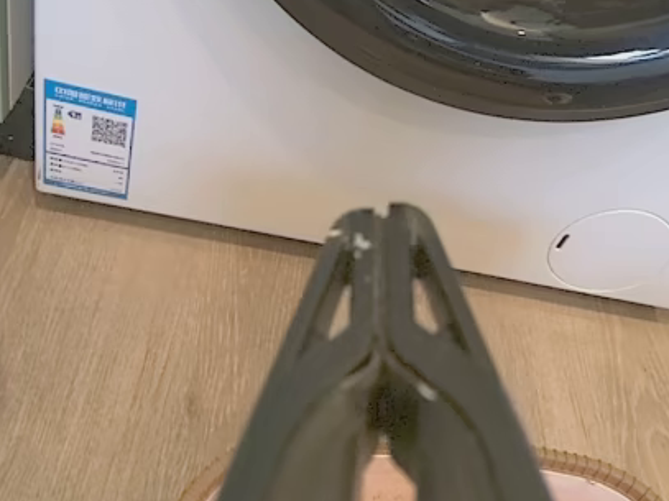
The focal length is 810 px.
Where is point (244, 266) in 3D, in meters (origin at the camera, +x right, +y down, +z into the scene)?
(-0.077, 0.013, 0.715)

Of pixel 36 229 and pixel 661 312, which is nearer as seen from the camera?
pixel 36 229

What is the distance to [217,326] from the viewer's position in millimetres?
671

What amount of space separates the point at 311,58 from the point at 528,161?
19.3 centimetres

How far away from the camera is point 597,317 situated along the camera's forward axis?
0.773 meters

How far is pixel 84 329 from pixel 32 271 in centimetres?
7.0

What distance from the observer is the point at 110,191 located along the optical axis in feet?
2.223

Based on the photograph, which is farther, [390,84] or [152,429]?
[152,429]

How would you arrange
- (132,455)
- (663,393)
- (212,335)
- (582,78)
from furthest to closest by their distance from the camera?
1. (663,393)
2. (212,335)
3. (132,455)
4. (582,78)

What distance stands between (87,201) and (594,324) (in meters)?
0.470

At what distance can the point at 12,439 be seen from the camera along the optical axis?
58.2 cm

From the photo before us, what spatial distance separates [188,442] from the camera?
23.81 inches

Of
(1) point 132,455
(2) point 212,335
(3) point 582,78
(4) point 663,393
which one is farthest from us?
(4) point 663,393

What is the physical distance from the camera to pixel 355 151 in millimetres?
628

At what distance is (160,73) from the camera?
58.2 centimetres

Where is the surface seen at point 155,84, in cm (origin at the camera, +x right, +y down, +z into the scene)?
(-13.1, -12.1, 59.0)

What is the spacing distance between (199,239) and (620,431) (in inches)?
15.63

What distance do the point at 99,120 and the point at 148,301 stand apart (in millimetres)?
150

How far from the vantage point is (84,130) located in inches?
24.82

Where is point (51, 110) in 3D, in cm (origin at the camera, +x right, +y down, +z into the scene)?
(-21.2, -10.6, 61.7)

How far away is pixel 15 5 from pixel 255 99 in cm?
17.6

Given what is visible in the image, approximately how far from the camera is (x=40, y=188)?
2.238 ft

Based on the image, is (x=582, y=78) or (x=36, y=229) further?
(x=36, y=229)
